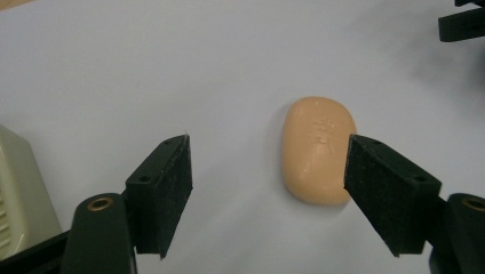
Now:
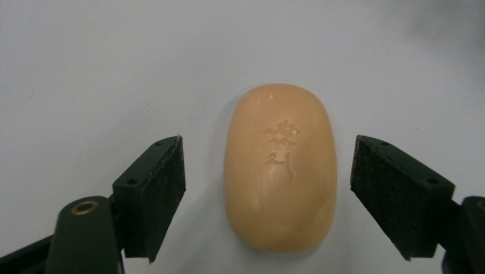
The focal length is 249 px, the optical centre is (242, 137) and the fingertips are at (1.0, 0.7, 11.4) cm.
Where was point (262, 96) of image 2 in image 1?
[310, 102]
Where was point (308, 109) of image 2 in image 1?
[341, 113]
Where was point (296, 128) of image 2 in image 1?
[334, 124]
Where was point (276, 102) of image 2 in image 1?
[320, 106]
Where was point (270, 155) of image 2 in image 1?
[317, 138]
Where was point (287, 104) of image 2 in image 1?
[327, 108]
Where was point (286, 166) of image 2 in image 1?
[327, 145]
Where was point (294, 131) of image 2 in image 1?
[332, 126]
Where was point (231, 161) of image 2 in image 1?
[288, 141]
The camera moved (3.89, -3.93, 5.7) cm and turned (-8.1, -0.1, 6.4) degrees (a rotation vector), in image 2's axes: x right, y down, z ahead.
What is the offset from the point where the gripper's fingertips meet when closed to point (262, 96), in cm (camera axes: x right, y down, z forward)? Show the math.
Match in image 1: (310, 102)
Lens distortion: small
With the camera's turn undone = (310, 102) rotated by (8.1, 0.1, -6.4) degrees = (306, 57)
Shift in x = 306 − 262 = 44 px
Pixels from centre = 306 − 242 = 64 px
Depth = (focal length × move right − pixels from centre × move ahead) / shift = (249 × 3.89 − 64 × 5.7) / 44 = (968.61 − 364.8) / 44 = 603.81 / 44 = 13.7 cm
Right of the camera = (x − centre x) × depth / focal length = (262 − 242) × 13.7 / 249 = 1.1 cm
Down from the camera = (y − centre y) × depth / focal length = (96 − 137) × 13.7 / 249 = -2.3 cm
Offset = (right, down, depth) − fingertips = (1.1, -2.3, 13.7) − (1.0, 0.7, 11.4) = (0.1, -3.0, 2.3) cm
Is that point where the fingertips would close? no
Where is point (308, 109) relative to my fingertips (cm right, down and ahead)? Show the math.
Match in image 1: (341, 113)
Lens distortion: small
With the camera's turn undone = (341, 113) rotated by (8.1, 0.1, -6.4) degrees = (339, 65)
Shift in y = 65 − 109 = -44 px
Pixels from centre = 65 − 137 = -72 px
Depth = (focal length × move down − pixels from centre × move ahead) / shift = (249 × (-3.93) − (-72) × 5.7) / (-44) = (-978.57 − (-410.4)) / (-44) = -568.17 / (-44) = 12.9 cm
Right of the camera = (x − centre x) × depth / focal length = (308 − 242) × 12.9 / 249 = 3.4 cm
Down from the camera = (y − centre y) × depth / focal length = (109 − 137) × 12.9 / 249 = -1.5 cm
Offset = (right, down, depth) − fingertips = (3.4, -1.5, 12.9) − (1.0, 0.7, 11.4) = (2.4, -2.2, 1.5) cm
Is that point where the fingertips would close? no
